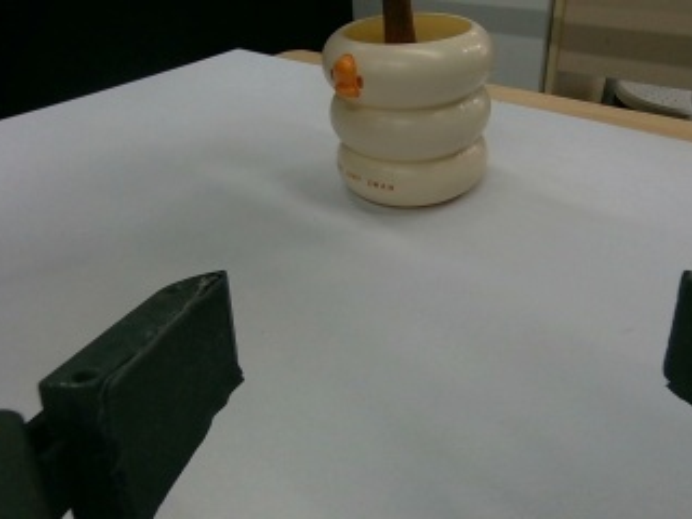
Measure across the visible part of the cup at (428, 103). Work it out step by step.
True size ≈ 9.6 cm
Opposite edges: (331, 103), (489, 103)
Size in pixels = 489 - 331 = 158 px
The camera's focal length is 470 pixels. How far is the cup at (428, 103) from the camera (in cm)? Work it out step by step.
Depth = focal length × true size / size in pixels = 470 × 9.6 / 158 = 28.6 cm
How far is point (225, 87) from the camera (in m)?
0.52
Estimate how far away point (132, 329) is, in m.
0.07
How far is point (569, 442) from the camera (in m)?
0.17
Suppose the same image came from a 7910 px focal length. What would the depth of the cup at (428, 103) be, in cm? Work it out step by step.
Depth = focal length × true size / size in pixels = 7910 × 9.6 / 158 = 480.6 cm
